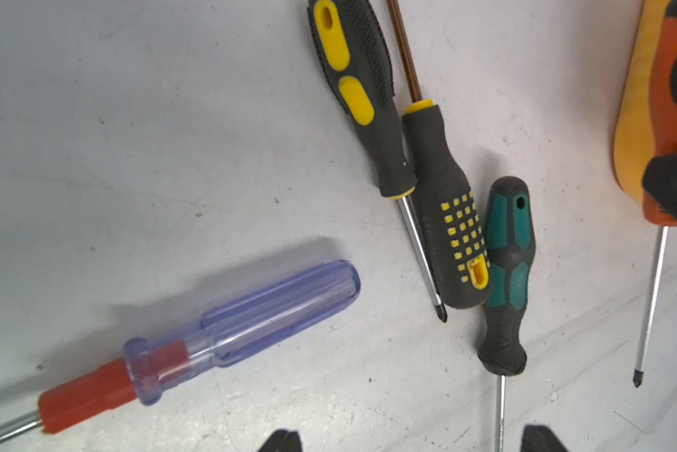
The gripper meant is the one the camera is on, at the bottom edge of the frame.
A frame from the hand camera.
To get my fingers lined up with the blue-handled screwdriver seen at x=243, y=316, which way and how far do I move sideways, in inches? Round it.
Left by 2 inches.
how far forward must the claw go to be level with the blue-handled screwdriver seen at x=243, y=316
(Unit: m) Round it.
0.05 metres.
